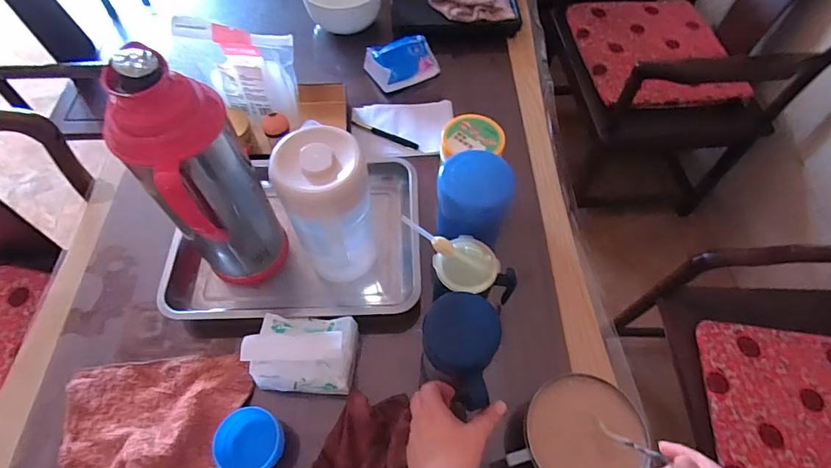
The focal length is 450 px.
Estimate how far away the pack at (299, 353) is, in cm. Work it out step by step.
Edge pixels: (240, 353), (356, 353)
Physical size ≈ 15.9 cm
Apparent size = 356 - 240 = 116 px
Depth = focal length · physical size / apparent size = 450 · 15.9 / 116 = 61.7 cm
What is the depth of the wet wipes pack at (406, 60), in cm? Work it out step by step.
Edge pixels: (367, 74), (432, 52)
Physical size ≈ 14.6 cm
Apparent size = √((432 - 367)² + (74 - 52)²) = 69 px
Depth = focal length · physical size / apparent size = 450 · 14.6 / 69 = 95.2 cm
